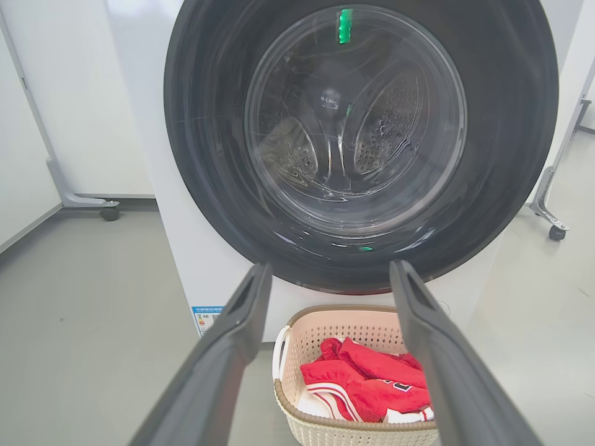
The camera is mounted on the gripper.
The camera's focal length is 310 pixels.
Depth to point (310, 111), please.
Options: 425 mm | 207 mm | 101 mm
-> 425 mm
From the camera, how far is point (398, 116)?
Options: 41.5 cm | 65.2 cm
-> 41.5 cm
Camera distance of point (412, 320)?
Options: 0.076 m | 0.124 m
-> 0.076 m
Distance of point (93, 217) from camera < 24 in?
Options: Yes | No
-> No
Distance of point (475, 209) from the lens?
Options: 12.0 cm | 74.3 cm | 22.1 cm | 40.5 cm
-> 40.5 cm
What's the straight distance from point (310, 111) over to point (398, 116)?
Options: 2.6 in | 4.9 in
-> 4.9 in
